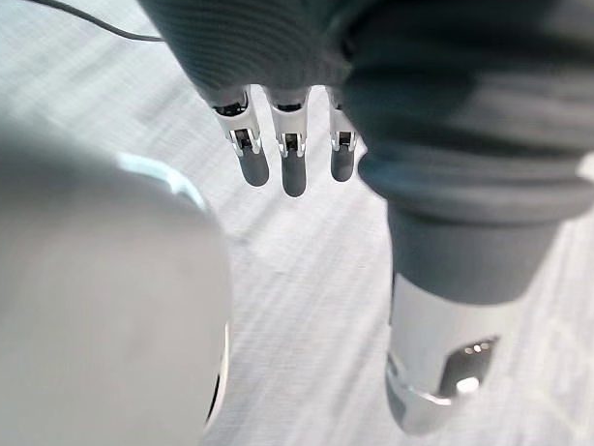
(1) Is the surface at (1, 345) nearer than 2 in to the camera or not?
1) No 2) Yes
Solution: 1
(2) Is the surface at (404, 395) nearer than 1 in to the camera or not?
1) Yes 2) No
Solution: 2
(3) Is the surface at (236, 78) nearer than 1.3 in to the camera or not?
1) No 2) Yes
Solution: 1
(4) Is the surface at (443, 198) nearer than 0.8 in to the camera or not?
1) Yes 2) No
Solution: 2
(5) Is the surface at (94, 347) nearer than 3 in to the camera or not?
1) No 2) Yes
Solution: 1
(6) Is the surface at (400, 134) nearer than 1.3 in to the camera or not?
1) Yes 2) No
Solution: 2
